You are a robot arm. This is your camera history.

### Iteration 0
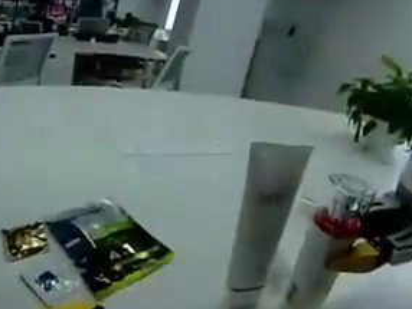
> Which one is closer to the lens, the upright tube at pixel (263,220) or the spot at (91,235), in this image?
The upright tube at pixel (263,220)
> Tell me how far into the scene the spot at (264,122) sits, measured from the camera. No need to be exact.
105 cm
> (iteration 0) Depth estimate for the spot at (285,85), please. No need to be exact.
354 cm

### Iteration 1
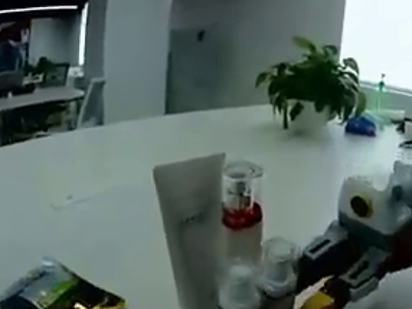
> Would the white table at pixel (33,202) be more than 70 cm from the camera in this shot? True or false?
False
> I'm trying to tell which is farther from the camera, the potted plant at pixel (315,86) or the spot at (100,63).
The spot at (100,63)
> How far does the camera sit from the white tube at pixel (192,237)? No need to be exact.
23 cm
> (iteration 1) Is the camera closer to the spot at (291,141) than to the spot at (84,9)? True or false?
True
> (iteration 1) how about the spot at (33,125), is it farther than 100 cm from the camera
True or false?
True
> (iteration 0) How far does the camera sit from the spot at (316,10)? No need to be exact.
310 cm
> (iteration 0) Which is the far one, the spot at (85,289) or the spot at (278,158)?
The spot at (85,289)
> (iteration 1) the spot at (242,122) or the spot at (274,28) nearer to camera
The spot at (242,122)
